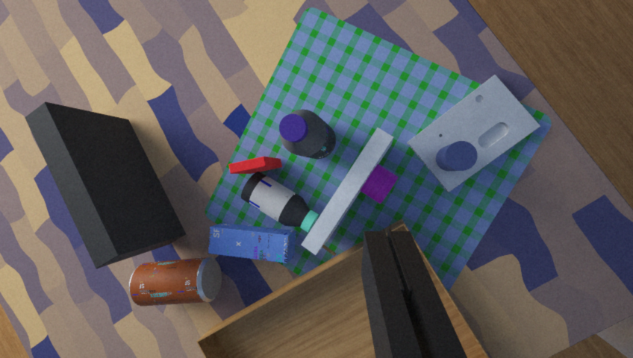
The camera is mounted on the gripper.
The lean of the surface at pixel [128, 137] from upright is 0°.
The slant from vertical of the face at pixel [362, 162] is 90°.
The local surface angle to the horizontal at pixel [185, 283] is 11°.
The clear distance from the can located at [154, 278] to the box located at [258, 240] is 1.0 centimetres.
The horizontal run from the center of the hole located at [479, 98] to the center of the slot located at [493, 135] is 5.2 centimetres.
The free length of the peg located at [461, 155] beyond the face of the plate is 7.0 centimetres.
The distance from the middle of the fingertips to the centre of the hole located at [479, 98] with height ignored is 17.8 centimetres.
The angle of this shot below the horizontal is 78°.
